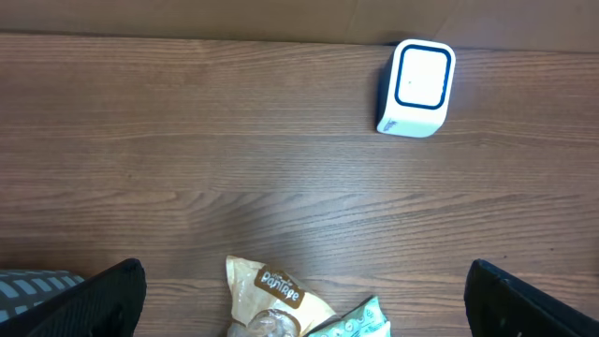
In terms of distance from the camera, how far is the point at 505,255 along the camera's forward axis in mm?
460

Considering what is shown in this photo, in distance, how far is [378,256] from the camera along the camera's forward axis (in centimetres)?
45.0

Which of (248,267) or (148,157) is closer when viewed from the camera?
(248,267)

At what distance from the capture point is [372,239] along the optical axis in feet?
1.491

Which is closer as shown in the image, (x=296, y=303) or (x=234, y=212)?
(x=296, y=303)

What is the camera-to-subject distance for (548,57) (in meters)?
0.532

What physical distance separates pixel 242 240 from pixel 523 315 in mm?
409

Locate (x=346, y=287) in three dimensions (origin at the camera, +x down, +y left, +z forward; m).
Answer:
(0.171, -0.066, 0.439)

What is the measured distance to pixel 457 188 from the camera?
0.476m

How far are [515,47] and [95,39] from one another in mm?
709

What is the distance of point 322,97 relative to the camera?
49.4 cm

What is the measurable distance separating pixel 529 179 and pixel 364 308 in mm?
339

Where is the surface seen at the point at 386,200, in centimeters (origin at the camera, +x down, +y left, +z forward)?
(4.7, -13.0, 46.7)

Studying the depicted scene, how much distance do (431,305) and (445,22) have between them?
428 millimetres

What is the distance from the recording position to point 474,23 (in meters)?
0.466

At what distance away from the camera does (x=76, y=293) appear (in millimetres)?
72

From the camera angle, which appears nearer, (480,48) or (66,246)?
(66,246)
